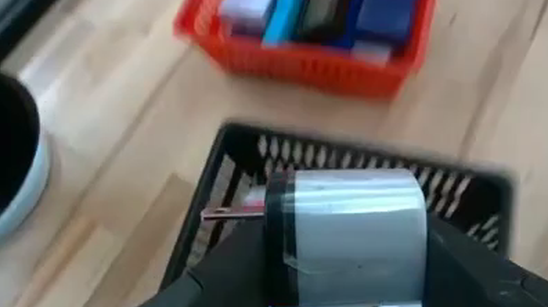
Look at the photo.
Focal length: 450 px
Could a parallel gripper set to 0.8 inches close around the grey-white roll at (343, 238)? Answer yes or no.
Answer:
No.
